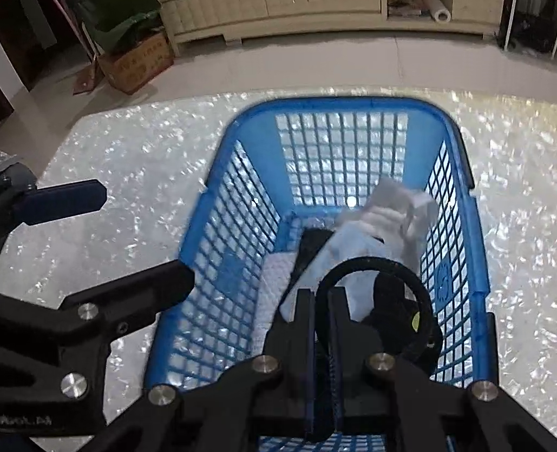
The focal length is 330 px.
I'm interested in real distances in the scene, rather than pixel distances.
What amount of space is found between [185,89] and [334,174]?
1323mm

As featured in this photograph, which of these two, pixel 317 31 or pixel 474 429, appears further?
pixel 317 31

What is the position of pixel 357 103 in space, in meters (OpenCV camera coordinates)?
(0.061, -0.097, 0.246)

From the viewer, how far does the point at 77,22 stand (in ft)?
5.02

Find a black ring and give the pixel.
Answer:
[374, 277]

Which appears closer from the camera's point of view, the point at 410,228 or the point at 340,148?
the point at 410,228

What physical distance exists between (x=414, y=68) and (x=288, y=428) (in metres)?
1.42

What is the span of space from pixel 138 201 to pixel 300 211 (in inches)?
9.05

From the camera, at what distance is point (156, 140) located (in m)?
0.50

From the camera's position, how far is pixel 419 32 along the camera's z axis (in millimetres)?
1326

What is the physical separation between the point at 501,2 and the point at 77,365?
5.916 ft

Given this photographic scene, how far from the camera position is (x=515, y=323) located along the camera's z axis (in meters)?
0.24

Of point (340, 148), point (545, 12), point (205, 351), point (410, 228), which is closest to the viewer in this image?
point (205, 351)

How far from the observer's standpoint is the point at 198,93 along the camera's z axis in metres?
1.35

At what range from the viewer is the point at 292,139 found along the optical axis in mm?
287

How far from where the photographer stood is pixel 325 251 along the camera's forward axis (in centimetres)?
24.3

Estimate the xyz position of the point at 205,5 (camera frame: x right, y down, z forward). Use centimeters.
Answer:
(-39.5, -107.3, 134.7)

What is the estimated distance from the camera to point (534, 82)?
1.02 meters
